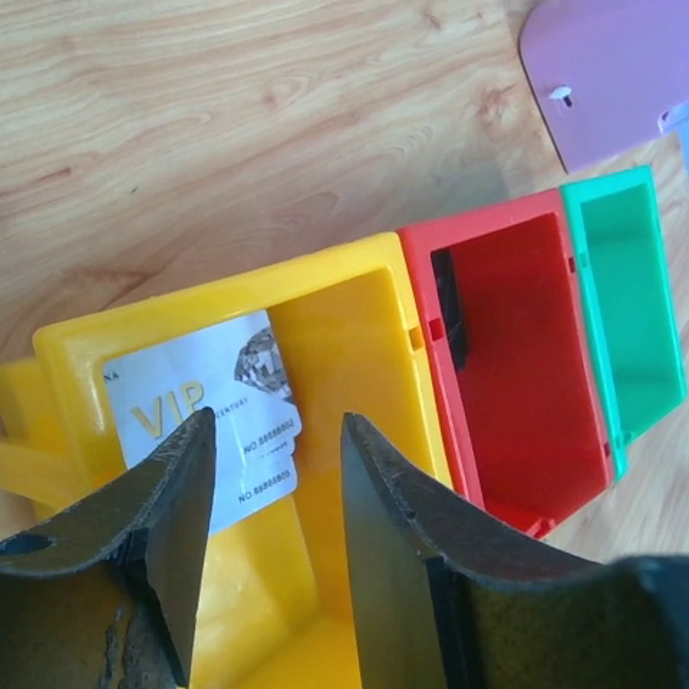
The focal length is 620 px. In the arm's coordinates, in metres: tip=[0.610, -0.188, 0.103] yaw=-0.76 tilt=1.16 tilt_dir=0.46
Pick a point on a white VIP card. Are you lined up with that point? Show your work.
White VIP card: pixel (214, 369)
Going straight down, the gripper lands at: (123, 426)
Offset right in the picture ≈ 0.019 m
Offset up in the picture ≈ 0.019 m
Picture right, in the arm's axes = (cos(yaw), sin(yaw)) = (cos(-0.76), sin(-0.76)) = (0.725, -0.689)
Picture up, in the arm's axes = (-sin(yaw), cos(yaw)) = (0.689, 0.725)
Move = offset right · picture right + offset up · picture up = 0.019 · (0.725, -0.689) + 0.019 · (0.689, 0.725) = (0.027, 0.001) m
Target = tip + move = (0.610, -0.188) + (0.027, 0.001) = (0.637, -0.187) m
Distance to move = √(0.027² + 0.001²) = 0.027 m
Lined up (within 0.02 m)? 0.027 ≥ 0.02, so no
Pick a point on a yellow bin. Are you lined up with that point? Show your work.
Yellow bin: pixel (273, 623)
Going straight down, the gripper lands at: (123, 426)
Offset right in the picture ≈ 0.070 m
Offset up in the picture ≈ -0.077 m
Picture right, in the arm's axes = (cos(yaw), sin(yaw)) = (cos(-0.76), sin(-0.76)) = (0.725, -0.689)
Picture up, in the arm's axes = (-sin(yaw), cos(yaw)) = (0.689, 0.725)
Move = offset right · picture right + offset up · picture up = 0.070 · (0.725, -0.689) + (-0.077) · (0.689, 0.725) = (-0.002, -0.104) m
Target = tip + move = (0.610, -0.188) + (-0.002, -0.104) = (0.608, -0.292) m
Distance to move = √((-0.002)² + (-0.104)²) = 0.104 m
Lined up (within 0.02 m)? 0.104 ≥ 0.02, so no
